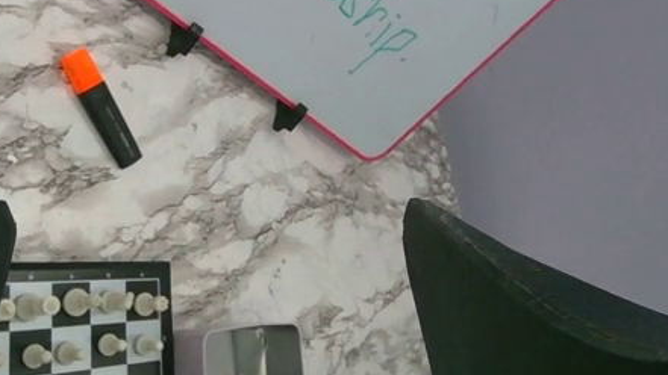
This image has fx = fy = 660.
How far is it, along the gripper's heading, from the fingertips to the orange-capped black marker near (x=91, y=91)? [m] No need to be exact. 0.29 m.
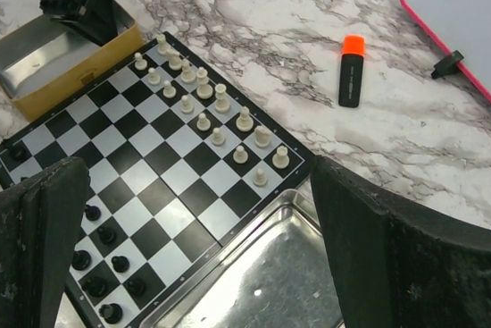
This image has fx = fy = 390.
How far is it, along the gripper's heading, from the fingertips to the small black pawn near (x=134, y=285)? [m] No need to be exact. 0.03 m.
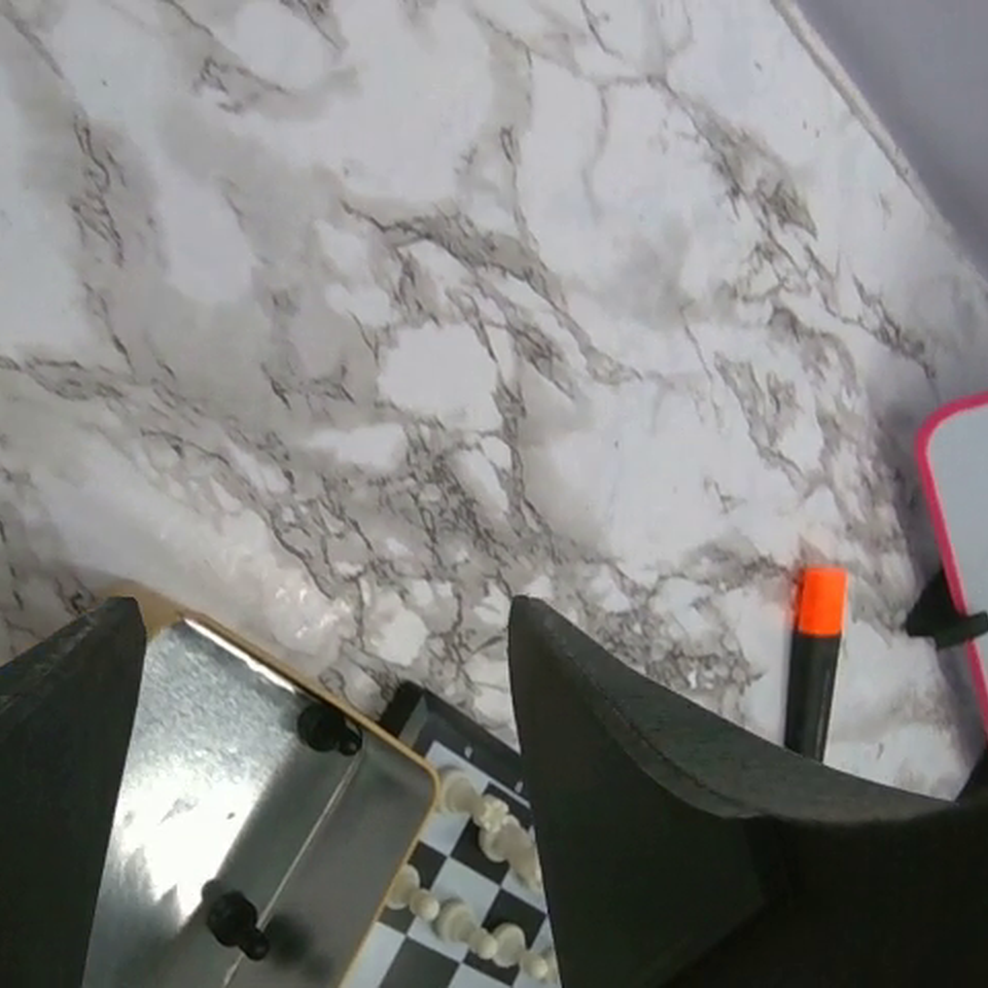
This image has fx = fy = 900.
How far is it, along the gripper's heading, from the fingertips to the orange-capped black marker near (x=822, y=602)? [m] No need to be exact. 0.17 m.
